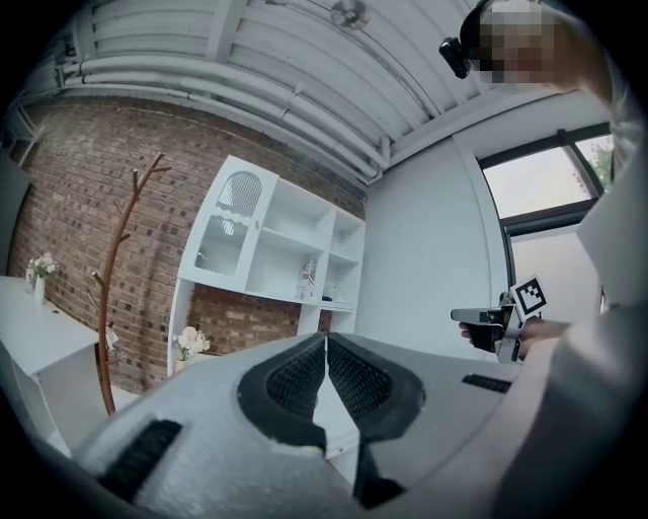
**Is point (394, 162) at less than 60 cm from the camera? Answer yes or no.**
no

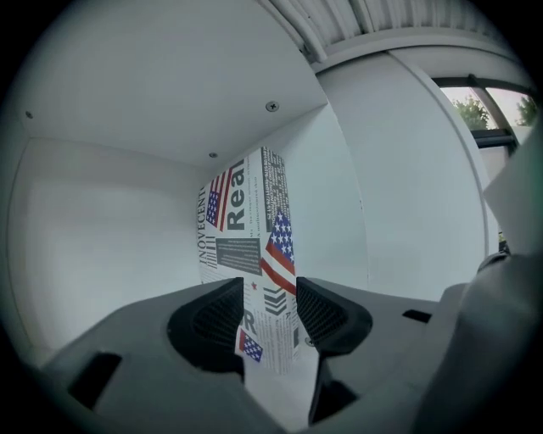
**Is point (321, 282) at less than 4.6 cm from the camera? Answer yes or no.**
no

